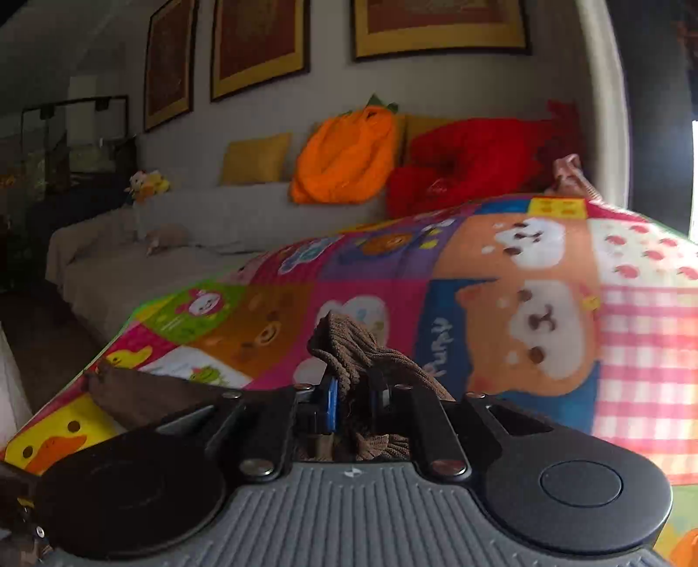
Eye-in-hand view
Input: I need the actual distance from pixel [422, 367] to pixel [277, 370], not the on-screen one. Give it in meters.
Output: approx. 0.205 m
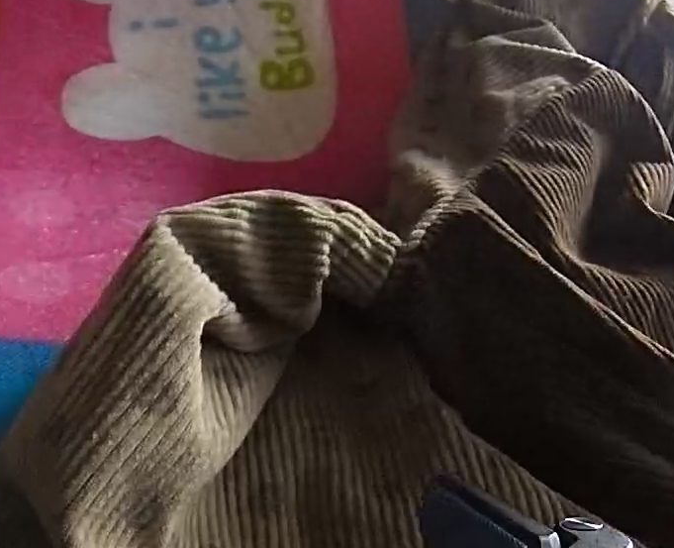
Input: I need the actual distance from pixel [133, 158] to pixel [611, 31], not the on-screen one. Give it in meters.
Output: approx. 0.248 m
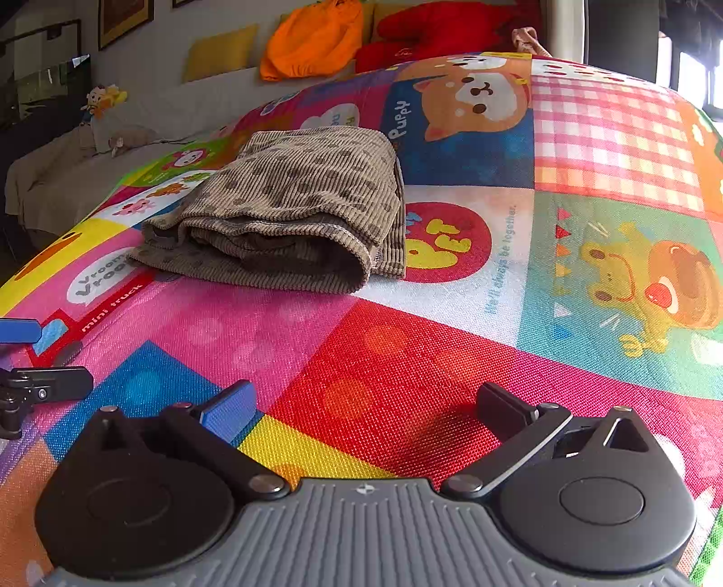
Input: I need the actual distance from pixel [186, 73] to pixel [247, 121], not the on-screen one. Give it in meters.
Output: approx. 1.122 m
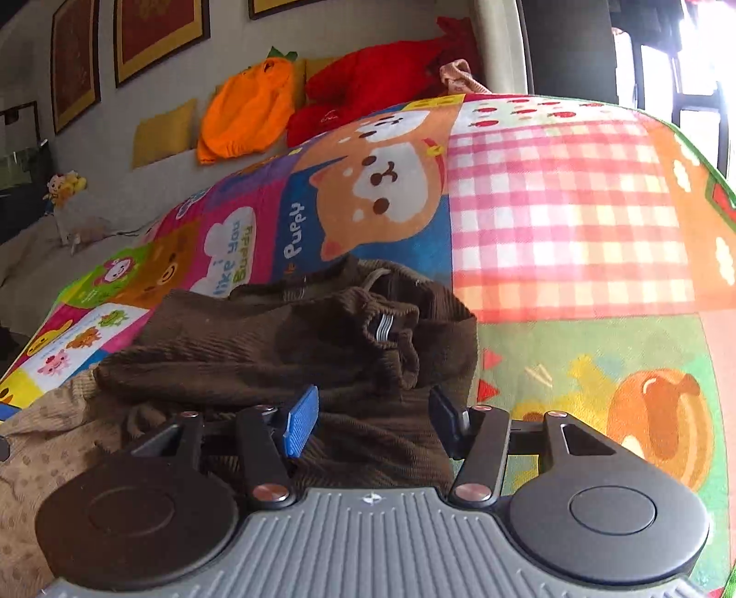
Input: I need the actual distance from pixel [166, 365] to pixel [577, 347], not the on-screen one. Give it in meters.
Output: approx. 0.275 m
